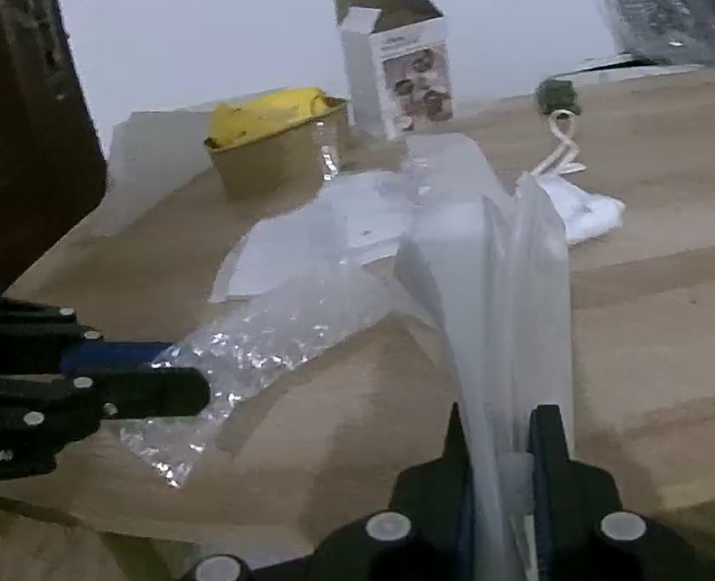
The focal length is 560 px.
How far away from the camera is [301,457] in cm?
23.5

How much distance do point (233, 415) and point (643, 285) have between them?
0.720ft

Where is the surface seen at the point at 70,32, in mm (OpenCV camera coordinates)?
(-509, -406, 767)

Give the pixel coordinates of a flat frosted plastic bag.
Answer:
(493, 248)

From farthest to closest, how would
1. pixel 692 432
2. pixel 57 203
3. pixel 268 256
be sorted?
pixel 57 203, pixel 268 256, pixel 692 432

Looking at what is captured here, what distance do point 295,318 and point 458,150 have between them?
24.8cm

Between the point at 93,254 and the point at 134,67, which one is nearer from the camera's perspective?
the point at 93,254

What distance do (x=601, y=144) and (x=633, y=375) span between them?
29.7 centimetres

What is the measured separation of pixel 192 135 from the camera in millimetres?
630

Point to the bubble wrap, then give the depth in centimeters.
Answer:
(277, 338), 21.3 centimeters

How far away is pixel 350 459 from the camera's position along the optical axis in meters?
0.225

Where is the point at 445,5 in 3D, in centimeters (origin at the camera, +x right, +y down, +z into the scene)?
(12.1, -45.7, 80.2)

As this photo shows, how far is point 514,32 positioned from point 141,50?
0.622m

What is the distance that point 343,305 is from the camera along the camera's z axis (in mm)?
219

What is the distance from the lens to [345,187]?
1.408ft

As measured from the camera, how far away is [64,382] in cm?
17.3

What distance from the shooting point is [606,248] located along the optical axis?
29.4cm

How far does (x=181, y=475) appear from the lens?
20.0 centimetres
